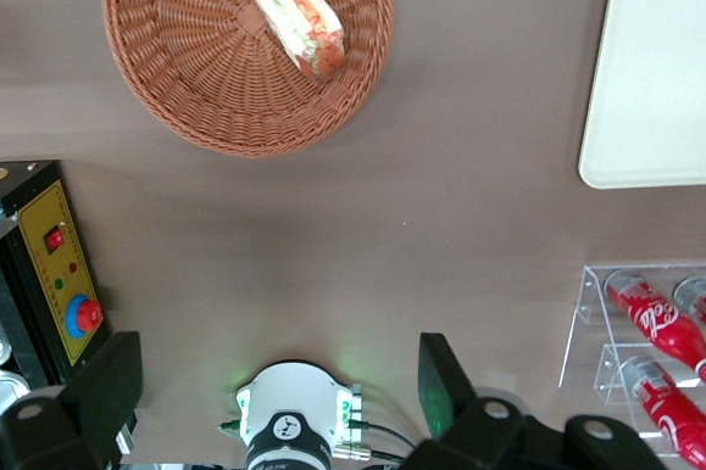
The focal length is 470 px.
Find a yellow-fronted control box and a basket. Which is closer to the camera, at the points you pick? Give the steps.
Yellow-fronted control box: at (61, 274), depth ≈ 60.9 cm
Basket: at (194, 49), depth ≈ 52.9 cm
Compare the depths: 52.9 < 60.9
Closer to the camera: basket
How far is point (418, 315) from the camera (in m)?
0.698
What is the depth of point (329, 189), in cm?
61.6
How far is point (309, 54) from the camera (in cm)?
41.6
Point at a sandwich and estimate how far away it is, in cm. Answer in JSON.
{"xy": [292, 3], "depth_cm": 42.9}
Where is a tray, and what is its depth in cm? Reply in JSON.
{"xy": [657, 74], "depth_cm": 53.8}
